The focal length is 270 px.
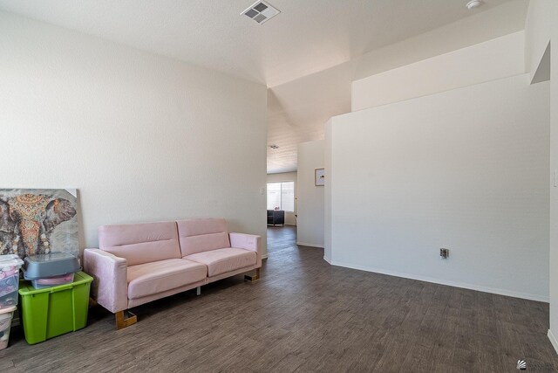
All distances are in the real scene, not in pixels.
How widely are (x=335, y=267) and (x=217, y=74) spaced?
11.7ft

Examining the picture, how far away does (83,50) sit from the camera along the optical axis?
2.99 m

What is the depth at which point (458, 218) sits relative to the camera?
11.2ft

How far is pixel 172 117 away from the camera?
3.72 metres

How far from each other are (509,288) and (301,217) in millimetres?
3929

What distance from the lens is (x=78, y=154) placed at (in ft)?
9.64

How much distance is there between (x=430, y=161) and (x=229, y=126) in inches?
119

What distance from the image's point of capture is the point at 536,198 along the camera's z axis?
2.96 metres

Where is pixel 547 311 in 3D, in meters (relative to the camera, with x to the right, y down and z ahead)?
(2.65, 1.23, 2.68)

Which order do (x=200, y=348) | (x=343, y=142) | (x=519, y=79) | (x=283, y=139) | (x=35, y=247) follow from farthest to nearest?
(x=283, y=139)
(x=343, y=142)
(x=519, y=79)
(x=35, y=247)
(x=200, y=348)

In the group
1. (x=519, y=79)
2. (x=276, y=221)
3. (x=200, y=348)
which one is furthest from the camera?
(x=276, y=221)

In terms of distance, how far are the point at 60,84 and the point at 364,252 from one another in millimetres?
4357

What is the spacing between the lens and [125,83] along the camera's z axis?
3.28m

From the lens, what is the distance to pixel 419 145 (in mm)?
3709

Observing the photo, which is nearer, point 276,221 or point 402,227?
point 402,227

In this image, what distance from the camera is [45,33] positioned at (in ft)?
9.04

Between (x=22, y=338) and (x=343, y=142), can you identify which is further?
(x=343, y=142)

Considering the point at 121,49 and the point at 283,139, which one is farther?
the point at 283,139

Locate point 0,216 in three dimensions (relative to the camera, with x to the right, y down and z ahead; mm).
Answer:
(-2513, 267, 2447)

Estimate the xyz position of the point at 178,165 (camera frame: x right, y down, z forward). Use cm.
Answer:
(-140, -29, 379)

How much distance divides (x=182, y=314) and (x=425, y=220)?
318cm

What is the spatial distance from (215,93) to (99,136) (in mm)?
1802

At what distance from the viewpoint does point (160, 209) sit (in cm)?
359
